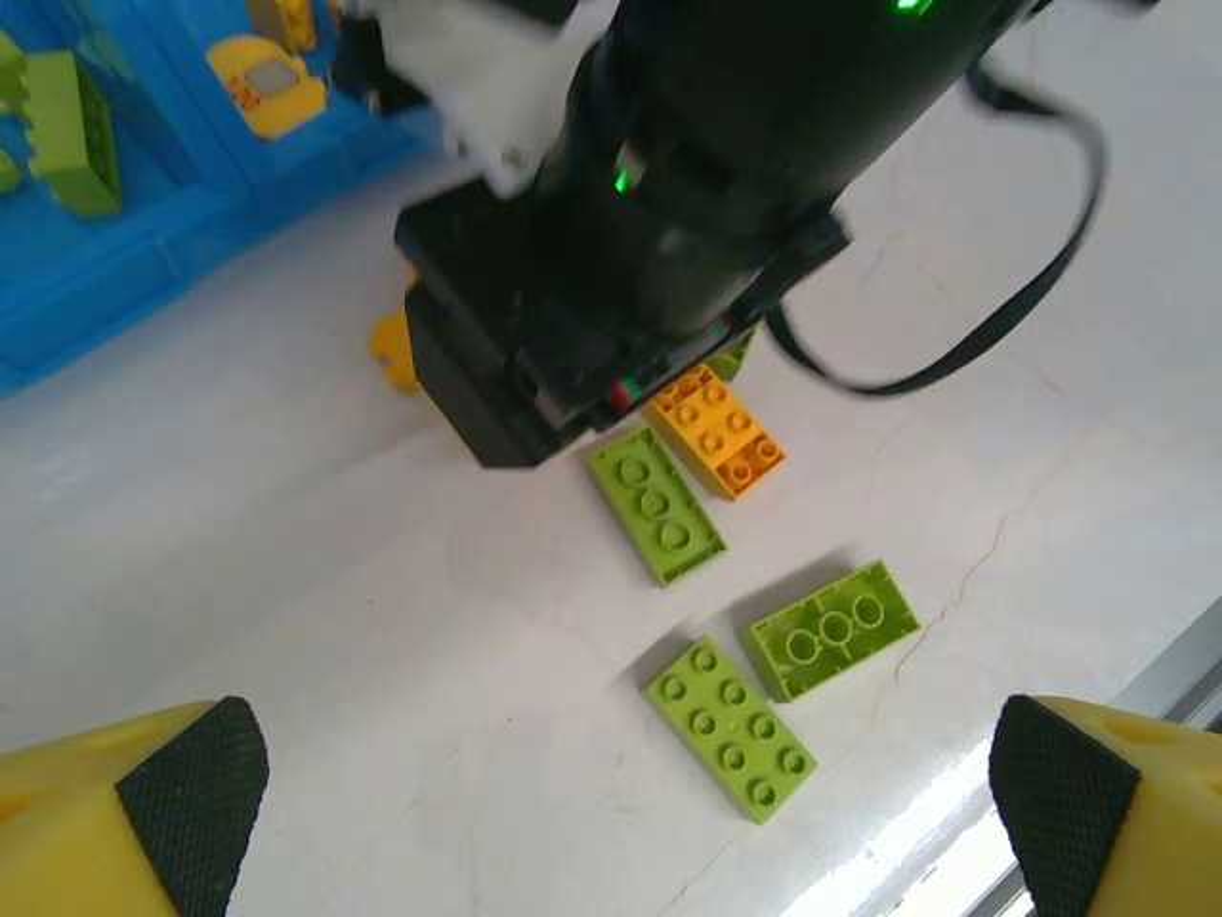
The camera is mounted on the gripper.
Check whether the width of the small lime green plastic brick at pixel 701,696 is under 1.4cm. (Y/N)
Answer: N
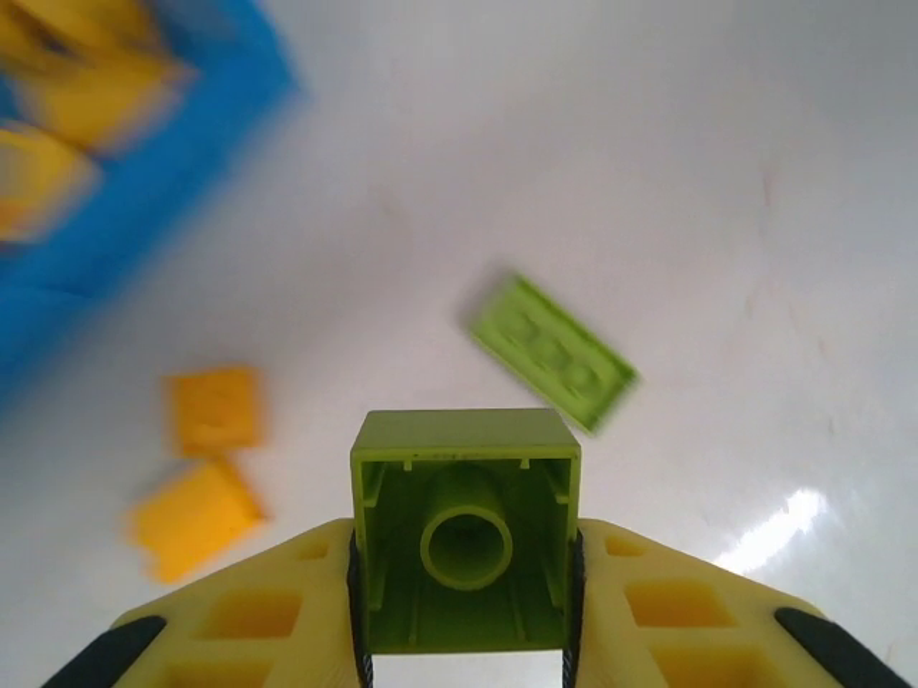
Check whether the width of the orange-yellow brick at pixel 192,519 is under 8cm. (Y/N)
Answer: Y
